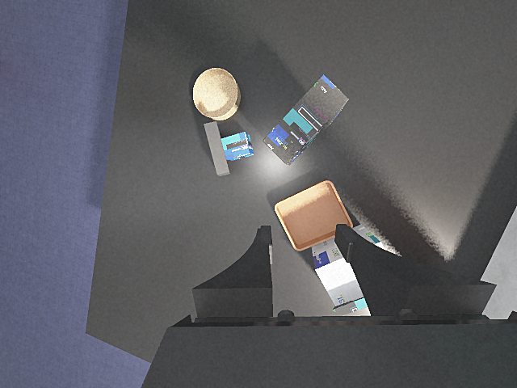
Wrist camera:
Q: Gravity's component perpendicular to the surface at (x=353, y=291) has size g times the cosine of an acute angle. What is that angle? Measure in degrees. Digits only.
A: 0
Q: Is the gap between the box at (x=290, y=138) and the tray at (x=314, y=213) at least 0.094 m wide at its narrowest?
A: No
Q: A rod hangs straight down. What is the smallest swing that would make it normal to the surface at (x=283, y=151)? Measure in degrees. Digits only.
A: 0
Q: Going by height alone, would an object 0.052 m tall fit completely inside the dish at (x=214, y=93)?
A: No
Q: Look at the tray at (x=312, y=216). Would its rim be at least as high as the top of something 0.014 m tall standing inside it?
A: Yes
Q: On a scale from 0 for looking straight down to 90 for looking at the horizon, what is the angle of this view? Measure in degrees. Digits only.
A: 13
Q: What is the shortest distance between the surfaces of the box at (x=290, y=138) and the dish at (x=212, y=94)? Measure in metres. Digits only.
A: 0.118
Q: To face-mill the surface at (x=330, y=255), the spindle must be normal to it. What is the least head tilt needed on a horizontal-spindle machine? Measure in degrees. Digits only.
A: 0
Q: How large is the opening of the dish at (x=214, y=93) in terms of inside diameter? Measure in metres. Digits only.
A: 0.095
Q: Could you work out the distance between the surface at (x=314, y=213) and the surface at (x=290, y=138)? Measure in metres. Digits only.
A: 0.208
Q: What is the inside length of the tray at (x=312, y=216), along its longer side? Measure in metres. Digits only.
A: 0.119
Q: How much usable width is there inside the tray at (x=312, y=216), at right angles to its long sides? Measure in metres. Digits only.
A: 0.103
